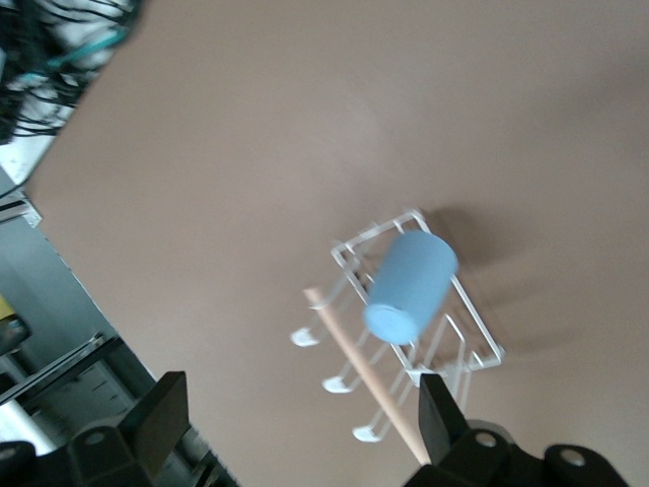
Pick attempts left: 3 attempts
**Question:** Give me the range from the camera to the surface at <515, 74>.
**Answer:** 38.0 centimetres

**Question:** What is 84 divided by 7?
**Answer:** It is 12

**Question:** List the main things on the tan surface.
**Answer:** White wire rack, blue cylinder, wooden rod

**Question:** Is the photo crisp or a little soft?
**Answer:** The photo is a little soft, without crisp detail.

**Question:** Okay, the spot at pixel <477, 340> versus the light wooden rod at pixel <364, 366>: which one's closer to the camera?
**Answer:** The light wooden rod

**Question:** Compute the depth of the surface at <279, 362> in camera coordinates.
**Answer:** 70.4 centimetres

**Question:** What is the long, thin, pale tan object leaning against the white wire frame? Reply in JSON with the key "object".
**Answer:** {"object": "wooden rod"}

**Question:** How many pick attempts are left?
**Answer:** There are 3 attempts left.

